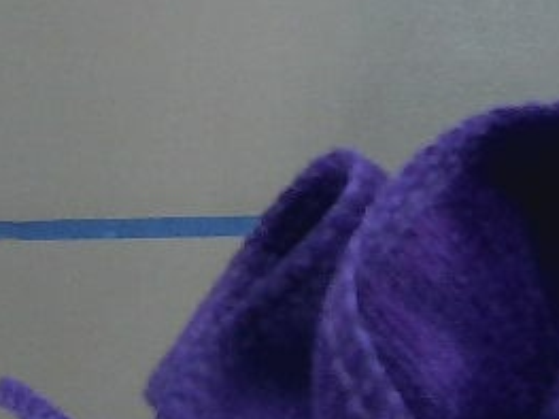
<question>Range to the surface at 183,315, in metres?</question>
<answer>0.474 m</answer>
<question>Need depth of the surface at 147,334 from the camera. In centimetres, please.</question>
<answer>47.6 cm</answer>
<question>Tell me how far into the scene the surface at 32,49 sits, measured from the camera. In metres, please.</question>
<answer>0.525 m</answer>
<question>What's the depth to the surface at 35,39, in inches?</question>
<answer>20.7 in</answer>
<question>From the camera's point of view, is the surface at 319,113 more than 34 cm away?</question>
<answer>yes</answer>
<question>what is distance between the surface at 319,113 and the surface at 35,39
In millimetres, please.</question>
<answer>161 mm</answer>
